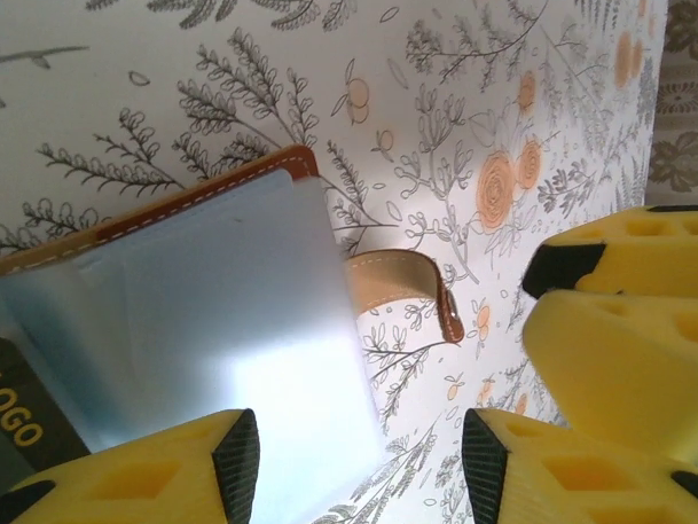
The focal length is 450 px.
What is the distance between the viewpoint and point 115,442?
93mm

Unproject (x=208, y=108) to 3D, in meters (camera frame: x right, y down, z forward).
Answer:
(-0.034, -0.037, 0.107)

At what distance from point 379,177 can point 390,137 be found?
0.58 inches

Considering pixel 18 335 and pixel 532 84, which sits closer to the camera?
pixel 18 335

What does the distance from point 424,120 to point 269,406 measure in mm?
116

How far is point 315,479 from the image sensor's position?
0.152 meters

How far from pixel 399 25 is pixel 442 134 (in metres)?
0.046

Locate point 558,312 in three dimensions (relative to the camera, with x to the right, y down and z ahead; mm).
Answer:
(42, 10, 90)

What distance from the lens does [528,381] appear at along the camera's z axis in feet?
0.992

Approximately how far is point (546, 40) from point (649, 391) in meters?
0.221

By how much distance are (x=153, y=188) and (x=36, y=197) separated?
0.023 metres

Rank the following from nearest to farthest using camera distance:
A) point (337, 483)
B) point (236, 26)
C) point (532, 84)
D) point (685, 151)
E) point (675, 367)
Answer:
point (675, 367) < point (236, 26) < point (337, 483) < point (532, 84) < point (685, 151)

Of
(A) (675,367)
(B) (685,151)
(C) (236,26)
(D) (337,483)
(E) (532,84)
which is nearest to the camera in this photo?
(A) (675,367)

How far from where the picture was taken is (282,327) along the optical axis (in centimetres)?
12.3

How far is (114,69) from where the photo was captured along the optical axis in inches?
3.58

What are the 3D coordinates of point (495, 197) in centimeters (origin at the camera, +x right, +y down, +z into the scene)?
(7.3, -3.2, 22.3)

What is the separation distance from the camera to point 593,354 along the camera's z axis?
0.083 metres

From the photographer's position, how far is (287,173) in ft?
0.390

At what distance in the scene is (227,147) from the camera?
112 millimetres

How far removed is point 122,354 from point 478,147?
169 mm

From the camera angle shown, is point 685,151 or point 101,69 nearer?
point 101,69

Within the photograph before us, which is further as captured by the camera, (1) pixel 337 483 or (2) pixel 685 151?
(2) pixel 685 151

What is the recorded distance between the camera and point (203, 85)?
105 millimetres
